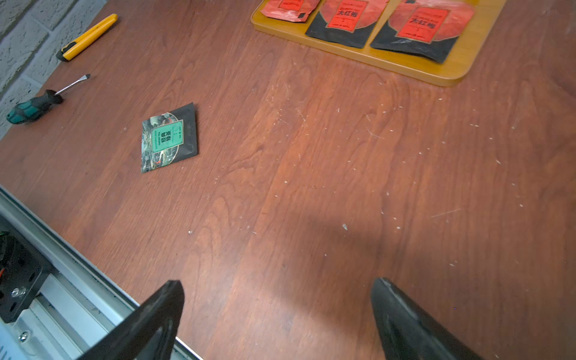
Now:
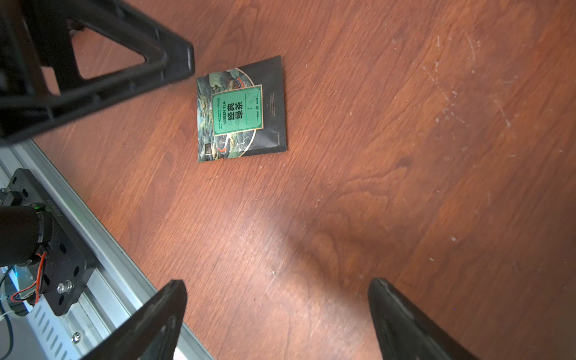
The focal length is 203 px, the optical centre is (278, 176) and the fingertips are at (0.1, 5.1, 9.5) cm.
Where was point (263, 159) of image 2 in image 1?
[184, 162]
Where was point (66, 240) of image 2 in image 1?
[26, 254]
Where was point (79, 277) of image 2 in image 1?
[33, 283]
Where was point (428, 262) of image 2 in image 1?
[275, 197]
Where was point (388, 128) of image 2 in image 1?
[251, 132]
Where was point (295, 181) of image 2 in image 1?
[203, 171]
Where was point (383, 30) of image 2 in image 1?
[247, 84]
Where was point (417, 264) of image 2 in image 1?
[269, 200]
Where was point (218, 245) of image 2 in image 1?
[152, 225]
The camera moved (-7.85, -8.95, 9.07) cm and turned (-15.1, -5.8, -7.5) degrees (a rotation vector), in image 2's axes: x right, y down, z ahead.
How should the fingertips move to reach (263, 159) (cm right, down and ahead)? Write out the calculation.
Match in image 1: (184, 162)
Lens distortion: small
Without the rotation = (184, 162) rotated by (15.1, 5.8, 7.5) degrees = (209, 96)
Shift in y = 96 - 159 = -63 px
Pixels from centre = 96 - 176 = -80 px
Depth = (focal length * move down - pixels from centre * move ahead) / shift = (203 * (-8.95) - (-80) * 9.07) / (-63) = (-1816.85 - (-725.6)) / (-63) = -1091.25 / (-63) = 17.3 cm
Right of the camera = (x - centre x) * depth / focal length = (263 - 278) * 17.3 / 203 = -1.3 cm
Down from the camera = (y - centre y) * depth / focal length = (159 - 176) * 17.3 / 203 = -1.4 cm
Offset = (right, down, depth) - fingertips = (-1.3, -1.4, 17.3) - (0.1, 5.1, 9.5) = (-1.4, -6.5, 7.8) cm
Between the fingers? no
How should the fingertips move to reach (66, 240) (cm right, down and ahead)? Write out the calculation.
Match in image 1: (26, 254)
Lens distortion: small
Without the rotation = (26, 254) rotated by (15.1, 5.8, 7.5) degrees = (77, 165)
Shift in y = 165 - 240 = -75 px
Pixels from centre = 165 - 176 = -11 px
Depth = (focal length * move down - pixels from centre * move ahead) / shift = (203 * (-8.95) - (-11) * 9.07) / (-75) = (-1816.85 - (-99.77)) / (-75) = -1717.08 / (-75) = 22.9 cm
Right of the camera ≈ -24.0 cm
Down from the camera ≈ 6.7 cm
Offset = (right, down, depth) - fingertips = (-24.0, 6.7, 22.9) - (0.1, 5.1, 9.5) = (-24.1, 1.6, 13.4) cm
Between the fingers? no
